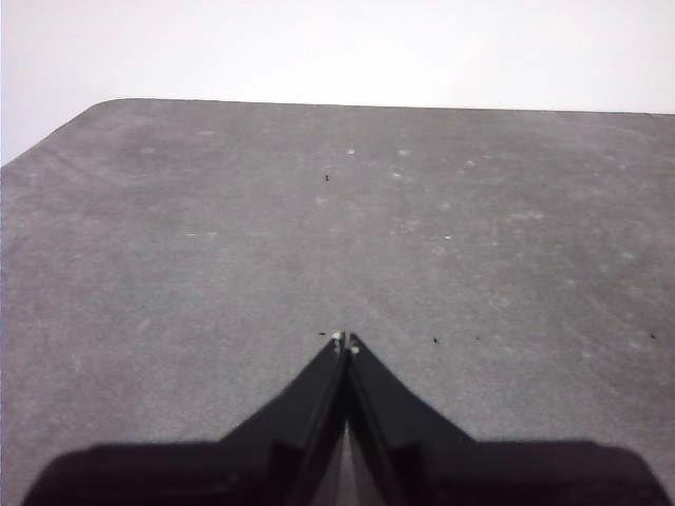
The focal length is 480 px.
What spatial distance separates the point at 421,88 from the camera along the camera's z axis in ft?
2.426

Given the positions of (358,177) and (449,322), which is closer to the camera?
(449,322)

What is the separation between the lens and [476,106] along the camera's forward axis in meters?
0.757

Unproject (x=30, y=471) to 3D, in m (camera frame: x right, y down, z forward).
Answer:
(-0.149, 0.103, 0.225)

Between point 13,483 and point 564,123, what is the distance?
74.3cm

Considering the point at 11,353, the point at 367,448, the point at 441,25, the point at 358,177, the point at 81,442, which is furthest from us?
the point at 441,25

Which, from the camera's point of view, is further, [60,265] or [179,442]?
[60,265]

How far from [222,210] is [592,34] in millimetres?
609

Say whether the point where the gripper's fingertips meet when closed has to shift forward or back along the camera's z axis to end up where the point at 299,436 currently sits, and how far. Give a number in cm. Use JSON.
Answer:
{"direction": "back", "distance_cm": 5.3}

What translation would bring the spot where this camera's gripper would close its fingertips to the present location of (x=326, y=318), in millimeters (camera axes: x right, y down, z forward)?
(-13, 17, 192)

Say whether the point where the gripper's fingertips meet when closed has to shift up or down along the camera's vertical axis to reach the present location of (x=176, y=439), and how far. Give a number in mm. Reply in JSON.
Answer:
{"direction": "down", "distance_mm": 67}

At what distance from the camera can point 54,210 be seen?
1.425ft

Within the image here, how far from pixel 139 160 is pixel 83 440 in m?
0.368

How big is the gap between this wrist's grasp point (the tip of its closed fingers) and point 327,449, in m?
0.036

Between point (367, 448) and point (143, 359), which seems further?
point (143, 359)

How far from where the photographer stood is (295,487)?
0.070m

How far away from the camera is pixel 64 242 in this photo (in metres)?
0.389

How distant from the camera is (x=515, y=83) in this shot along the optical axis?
0.740 metres

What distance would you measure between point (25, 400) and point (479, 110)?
692 millimetres

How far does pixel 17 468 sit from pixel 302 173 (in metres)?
0.371

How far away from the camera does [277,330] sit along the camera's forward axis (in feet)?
1.029

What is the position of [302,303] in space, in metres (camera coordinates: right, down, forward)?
(-0.031, 0.035, 0.338)

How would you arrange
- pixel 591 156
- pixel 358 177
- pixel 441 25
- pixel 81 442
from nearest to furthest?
pixel 81 442 → pixel 358 177 → pixel 591 156 → pixel 441 25

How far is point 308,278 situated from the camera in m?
0.363

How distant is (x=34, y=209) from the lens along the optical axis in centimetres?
43.5

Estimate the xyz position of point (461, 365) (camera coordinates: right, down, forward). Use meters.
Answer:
(0.071, 0.069, 0.295)

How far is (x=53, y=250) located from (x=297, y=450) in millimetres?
382
